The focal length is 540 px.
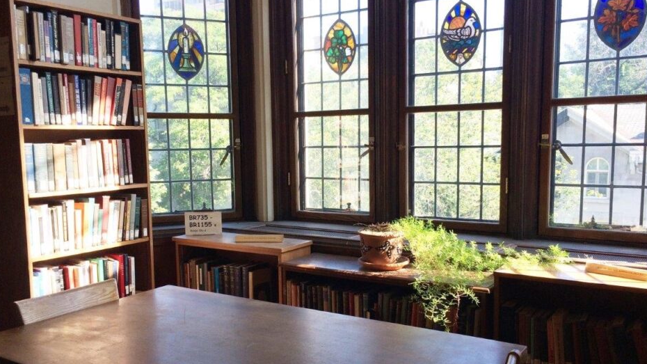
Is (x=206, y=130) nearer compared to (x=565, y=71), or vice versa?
(x=565, y=71)

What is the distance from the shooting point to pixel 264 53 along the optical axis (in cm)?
410

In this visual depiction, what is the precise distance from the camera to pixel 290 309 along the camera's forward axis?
2.19 metres

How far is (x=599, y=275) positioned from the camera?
8.04 feet

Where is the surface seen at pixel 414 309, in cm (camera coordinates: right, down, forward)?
(49, 68, 288)

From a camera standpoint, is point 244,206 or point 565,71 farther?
point 244,206

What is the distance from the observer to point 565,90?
3.09 m

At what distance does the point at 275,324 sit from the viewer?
2000mm

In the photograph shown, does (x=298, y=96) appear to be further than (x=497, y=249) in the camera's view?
Yes

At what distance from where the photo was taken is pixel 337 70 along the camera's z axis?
3873 millimetres

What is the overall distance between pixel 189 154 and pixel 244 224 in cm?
67

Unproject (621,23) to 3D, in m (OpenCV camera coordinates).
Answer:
(1.60, -0.85, 2.90)

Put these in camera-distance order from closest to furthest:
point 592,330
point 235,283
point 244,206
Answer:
point 592,330 → point 235,283 → point 244,206

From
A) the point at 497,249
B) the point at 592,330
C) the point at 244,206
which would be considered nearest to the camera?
the point at 592,330

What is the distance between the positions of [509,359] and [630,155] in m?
2.04

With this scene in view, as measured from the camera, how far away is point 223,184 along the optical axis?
417 cm

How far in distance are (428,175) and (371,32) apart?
3.43ft

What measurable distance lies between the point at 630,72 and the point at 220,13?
281 centimetres

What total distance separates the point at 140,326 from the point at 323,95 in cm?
240

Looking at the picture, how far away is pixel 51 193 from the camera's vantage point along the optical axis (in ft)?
9.70

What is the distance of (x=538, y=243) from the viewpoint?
10.1ft

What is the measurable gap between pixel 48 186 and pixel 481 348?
2.46 meters

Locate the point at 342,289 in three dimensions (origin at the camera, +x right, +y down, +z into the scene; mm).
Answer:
(115, 644, 3222)
